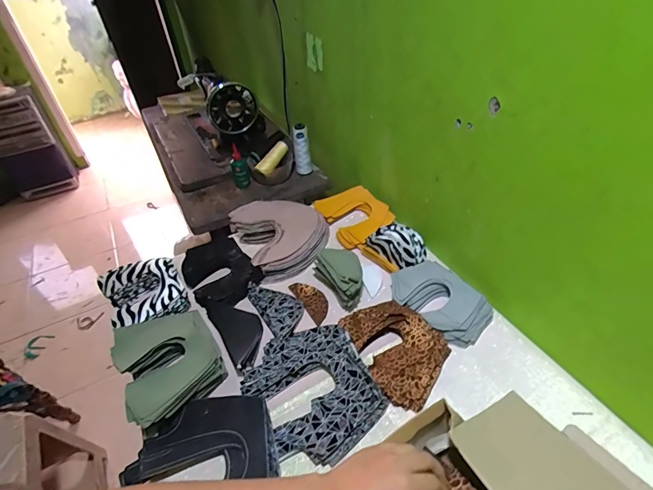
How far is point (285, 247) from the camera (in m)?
0.803
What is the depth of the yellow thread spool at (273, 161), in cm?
104.3
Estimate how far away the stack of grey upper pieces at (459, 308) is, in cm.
69.4
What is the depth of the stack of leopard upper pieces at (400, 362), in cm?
63.1
